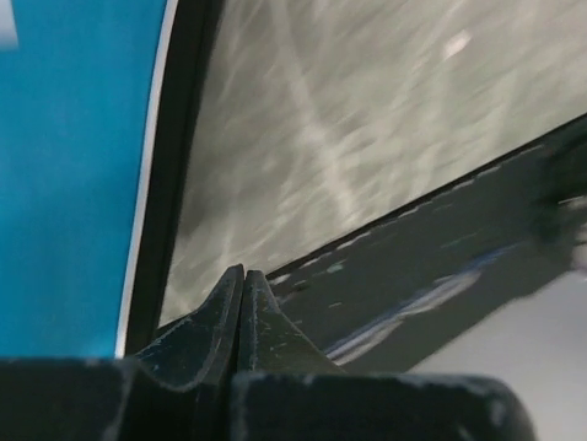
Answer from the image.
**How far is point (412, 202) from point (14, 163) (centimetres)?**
19cm

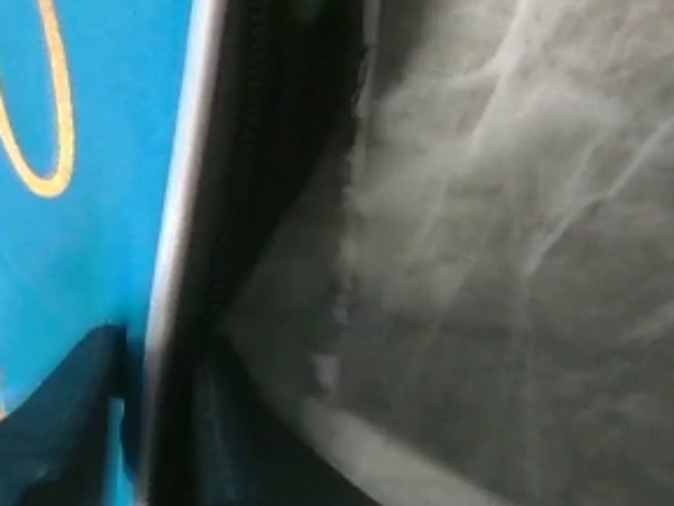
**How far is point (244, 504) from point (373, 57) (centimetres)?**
7cm

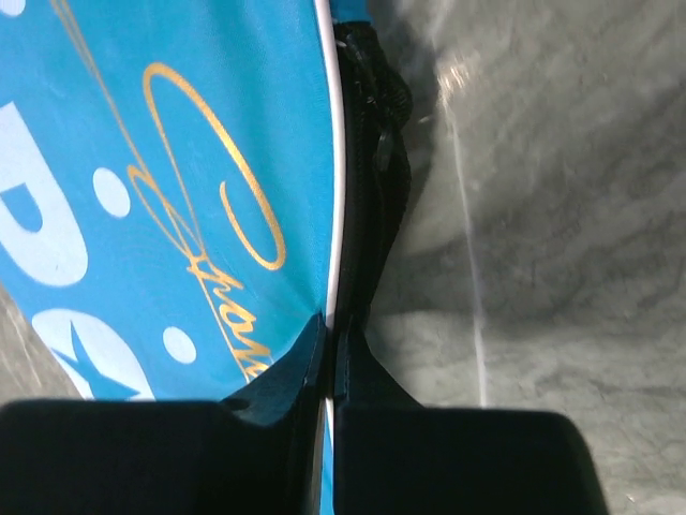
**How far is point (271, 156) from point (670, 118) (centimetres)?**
10cm

